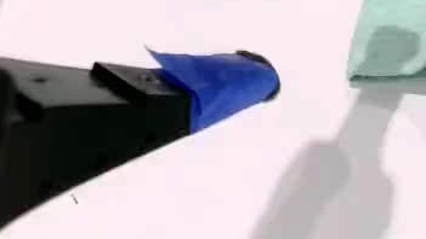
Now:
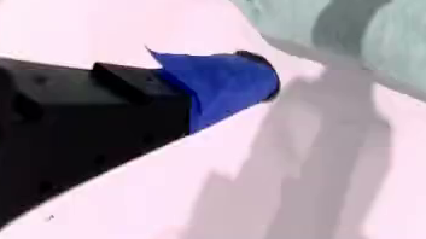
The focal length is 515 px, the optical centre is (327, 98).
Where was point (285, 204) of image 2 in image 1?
out of view
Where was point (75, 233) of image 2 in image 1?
out of view
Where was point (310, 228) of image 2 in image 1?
out of view
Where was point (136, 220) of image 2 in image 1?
out of view
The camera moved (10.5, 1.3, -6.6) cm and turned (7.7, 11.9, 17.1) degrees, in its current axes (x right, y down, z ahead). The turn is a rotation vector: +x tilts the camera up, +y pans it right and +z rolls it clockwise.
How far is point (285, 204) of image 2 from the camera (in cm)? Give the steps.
Match in image 1: out of view, so can't triangulate
Depth ≈ 15.5 cm
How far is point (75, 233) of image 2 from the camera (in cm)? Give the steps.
Match in image 1: out of view, so can't triangulate
Depth ≈ 20.4 cm
